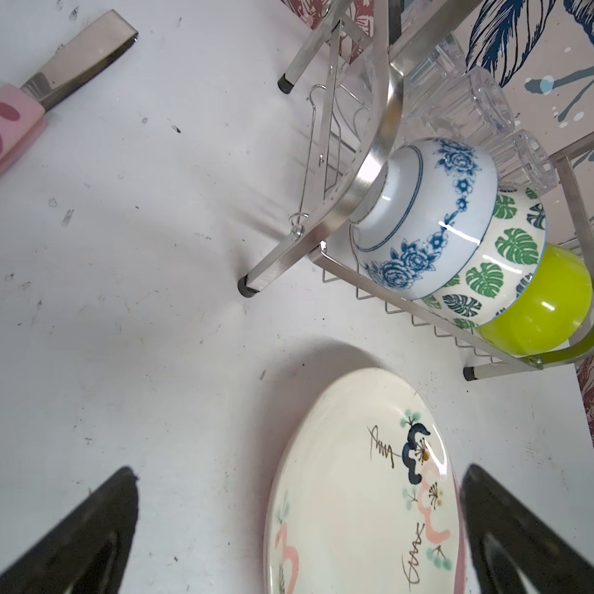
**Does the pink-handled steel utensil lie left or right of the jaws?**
left

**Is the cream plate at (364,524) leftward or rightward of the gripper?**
right

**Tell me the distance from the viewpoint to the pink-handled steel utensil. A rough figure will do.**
roughly 18 centimeters

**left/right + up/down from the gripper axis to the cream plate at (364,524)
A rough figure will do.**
5 centimeters to the right, 18 centimeters down

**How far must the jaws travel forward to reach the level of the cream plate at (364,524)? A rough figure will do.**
roughly 9 centimeters

